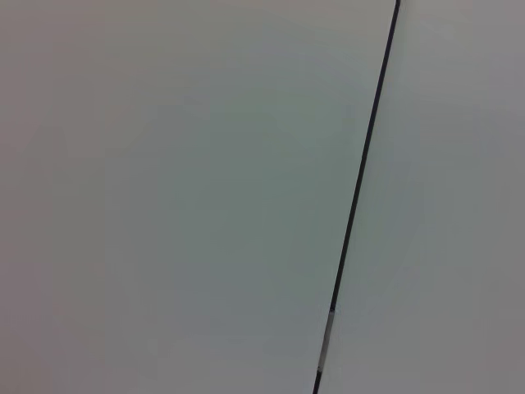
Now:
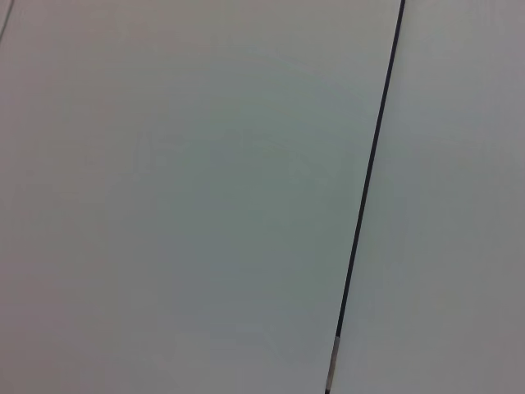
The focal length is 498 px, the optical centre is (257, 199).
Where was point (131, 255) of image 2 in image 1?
[97, 219]
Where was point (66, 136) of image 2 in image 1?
[22, 81]
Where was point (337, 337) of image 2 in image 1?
[332, 312]
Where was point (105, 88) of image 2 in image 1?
[67, 26]
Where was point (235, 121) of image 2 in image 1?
[218, 68]
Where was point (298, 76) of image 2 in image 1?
[291, 18]
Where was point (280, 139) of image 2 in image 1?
[269, 90]
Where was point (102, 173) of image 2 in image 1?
[63, 125]
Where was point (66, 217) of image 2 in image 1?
[22, 174]
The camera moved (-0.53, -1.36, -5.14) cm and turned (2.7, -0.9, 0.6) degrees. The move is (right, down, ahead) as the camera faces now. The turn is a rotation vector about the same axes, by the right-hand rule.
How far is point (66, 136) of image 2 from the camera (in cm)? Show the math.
Match in image 1: (22, 81)
Lens distortion: small
With the camera's turn undone = (22, 81) rotated by (-2.7, 0.9, -0.6) degrees = (33, 109)
Shift in x = 33 − 66 = -33 px
Pixels from centre = 33 − 257 = -224 px
Depth = (focal length × move right − pixels from centre × move ahead) ÷ shift = (498 × (-0.53) − (-224) × (-5.14)) ÷ (-33) = (-263.94 − 1151.36) ÷ (-33) = -1415.3 ÷ (-33) = 42.9 cm
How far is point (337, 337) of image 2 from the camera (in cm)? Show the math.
Match in image 1: (332, 312)
Lens distortion: small
With the camera's turn undone = (332, 312) rotated by (-2.7, 0.9, -0.6) degrees = (342, 336)
Shift in x = 342 − 337 = 5 px, too small to triangulate
Depth by eye ≈ 41.8 cm
